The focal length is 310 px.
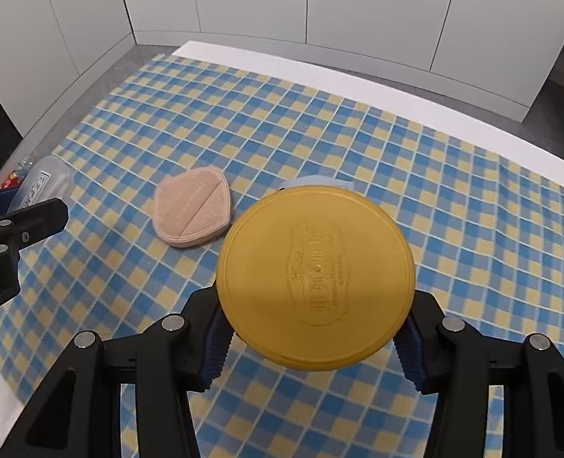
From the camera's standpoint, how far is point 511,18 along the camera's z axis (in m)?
0.588

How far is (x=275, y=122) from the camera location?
0.934 ft

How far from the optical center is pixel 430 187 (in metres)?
0.244

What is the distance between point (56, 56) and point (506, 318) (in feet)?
4.815

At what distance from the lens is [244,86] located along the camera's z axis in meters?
0.313

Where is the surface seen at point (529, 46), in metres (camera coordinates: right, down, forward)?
(0.805, -0.567, 0.633)

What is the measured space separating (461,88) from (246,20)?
858mm

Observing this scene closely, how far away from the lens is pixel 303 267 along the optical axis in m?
0.088

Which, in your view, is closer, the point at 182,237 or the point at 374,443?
the point at 374,443

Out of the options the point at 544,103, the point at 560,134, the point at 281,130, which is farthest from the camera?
the point at 544,103

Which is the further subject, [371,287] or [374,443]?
[374,443]

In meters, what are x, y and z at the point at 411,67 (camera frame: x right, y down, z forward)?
(0.457, -0.565, 0.922)

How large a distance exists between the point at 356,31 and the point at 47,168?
41.39 inches

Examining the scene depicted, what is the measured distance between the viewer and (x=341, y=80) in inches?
12.38

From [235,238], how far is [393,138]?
0.232 meters

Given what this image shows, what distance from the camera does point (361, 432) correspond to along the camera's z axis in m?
0.162

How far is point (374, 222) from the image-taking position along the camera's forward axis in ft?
0.296
